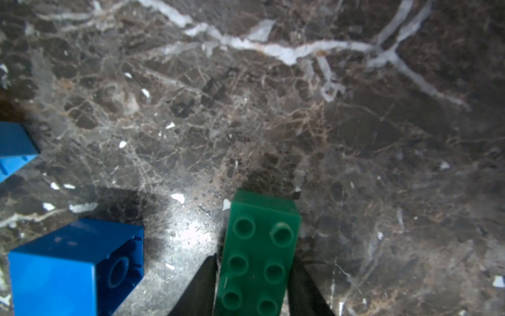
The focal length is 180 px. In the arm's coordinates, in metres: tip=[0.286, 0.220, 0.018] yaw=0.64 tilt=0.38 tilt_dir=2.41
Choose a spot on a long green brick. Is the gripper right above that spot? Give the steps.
Long green brick: at (263, 225)
Spot straight below the gripper: (251, 263)
Error right in the picture ~ 0.007 m
Error up in the picture ~ 0.026 m
Picture right, in the arm's axes = (cos(yaw), sin(yaw)) = (cos(0.64), sin(0.64)) = (0.802, 0.597)
Picture up, in the arm's axes = (-sin(yaw), cos(yaw)) = (-0.597, 0.802)
Move = error right * picture right + error up * picture up = 0.007 * (0.802, 0.597) + 0.026 * (-0.597, 0.802) = (-0.010, 0.025) m
Target = tip + move = (0.286, 0.220) + (-0.010, 0.025) = (0.276, 0.245) m
Length of the move = sqrt((-0.010)**2 + 0.025**2) = 0.027 m
Lined up (within 0.02 m)? 0.027 >= 0.02, so no
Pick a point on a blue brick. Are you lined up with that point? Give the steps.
Blue brick: at (77, 270)
Spot straight below the gripper: (251, 263)
Error right in the picture ~ -0.069 m
Error up in the picture ~ 0.011 m (measured parallel to the ground, though from here the point appears below the landing spot)
Picture right, in the arm's axes = (cos(yaw), sin(yaw)) = (cos(0.64), sin(0.64)) = (0.802, 0.597)
Picture up, in the arm's axes = (-sin(yaw), cos(yaw)) = (-0.597, 0.802)
Move = error right * picture right + error up * picture up = -0.069 * (0.802, 0.597) + 0.011 * (-0.597, 0.802) = (-0.062, -0.032) m
Target = tip + move = (0.286, 0.220) + (-0.062, -0.032) = (0.224, 0.188) m
Length of the move = sqrt((-0.062)**2 + (-0.032)**2) = 0.070 m
Lined up (within 0.02 m)? 0.070 >= 0.02, so no
